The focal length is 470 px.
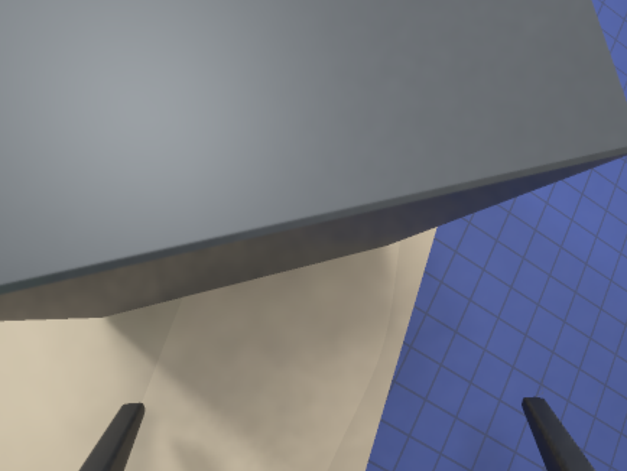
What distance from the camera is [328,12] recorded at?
0.056m

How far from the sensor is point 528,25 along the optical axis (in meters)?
0.063

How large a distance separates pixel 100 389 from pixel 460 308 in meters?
0.117

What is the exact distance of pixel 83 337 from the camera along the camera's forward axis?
0.135 meters

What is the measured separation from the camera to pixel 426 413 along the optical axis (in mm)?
154

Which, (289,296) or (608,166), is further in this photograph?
(608,166)

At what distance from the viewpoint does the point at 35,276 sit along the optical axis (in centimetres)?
4.4

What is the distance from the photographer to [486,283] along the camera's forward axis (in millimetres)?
166

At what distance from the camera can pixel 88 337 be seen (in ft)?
0.443

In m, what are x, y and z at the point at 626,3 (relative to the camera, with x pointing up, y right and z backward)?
(0.105, 0.142, -0.205)

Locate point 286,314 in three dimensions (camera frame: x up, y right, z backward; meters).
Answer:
(-0.025, -0.008, -0.148)

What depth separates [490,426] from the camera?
0.158 metres

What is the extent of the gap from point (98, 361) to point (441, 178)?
11.8cm

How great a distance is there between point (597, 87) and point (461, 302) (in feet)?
0.360

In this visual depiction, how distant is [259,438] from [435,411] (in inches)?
2.31
